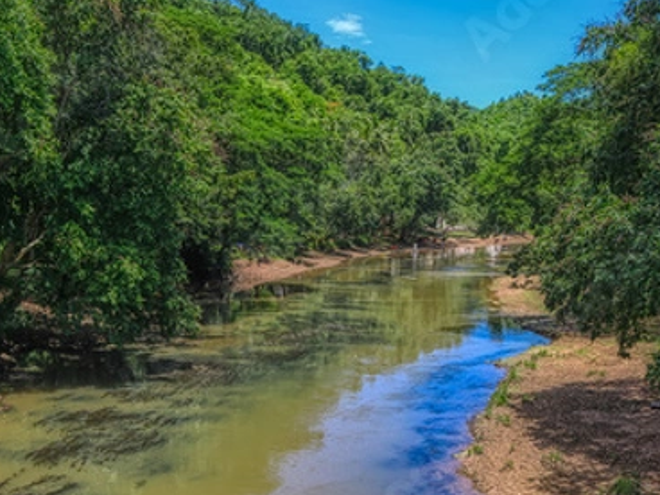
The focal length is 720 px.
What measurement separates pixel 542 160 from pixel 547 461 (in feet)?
75.1

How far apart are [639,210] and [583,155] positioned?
5522 mm

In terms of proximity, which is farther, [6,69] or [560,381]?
[560,381]

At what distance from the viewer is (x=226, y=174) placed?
36875 mm

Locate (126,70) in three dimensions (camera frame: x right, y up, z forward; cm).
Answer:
(-603, 522, 2104)

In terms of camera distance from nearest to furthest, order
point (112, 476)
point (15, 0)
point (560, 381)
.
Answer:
point (112, 476) < point (15, 0) < point (560, 381)

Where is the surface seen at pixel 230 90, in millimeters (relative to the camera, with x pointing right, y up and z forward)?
(-5588, 8728, 40103)

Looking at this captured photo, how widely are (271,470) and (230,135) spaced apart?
25.5 m

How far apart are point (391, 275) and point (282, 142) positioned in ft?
61.5

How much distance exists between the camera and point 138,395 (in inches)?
781

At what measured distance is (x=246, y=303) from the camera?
3949 cm

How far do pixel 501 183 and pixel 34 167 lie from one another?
3003 centimetres

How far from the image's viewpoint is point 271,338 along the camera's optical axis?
2910cm

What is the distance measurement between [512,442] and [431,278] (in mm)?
39962

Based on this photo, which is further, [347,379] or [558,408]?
[347,379]

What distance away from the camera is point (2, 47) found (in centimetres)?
1596

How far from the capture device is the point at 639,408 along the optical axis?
17.1 metres

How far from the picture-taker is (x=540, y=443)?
51.0ft

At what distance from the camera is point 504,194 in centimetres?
4084

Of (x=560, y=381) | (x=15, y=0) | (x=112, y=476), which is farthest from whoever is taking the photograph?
(x=560, y=381)

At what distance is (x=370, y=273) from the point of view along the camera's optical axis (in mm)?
59111

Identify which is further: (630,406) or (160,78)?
(160,78)

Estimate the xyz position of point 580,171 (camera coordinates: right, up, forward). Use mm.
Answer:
(8781, 2659, 26269)
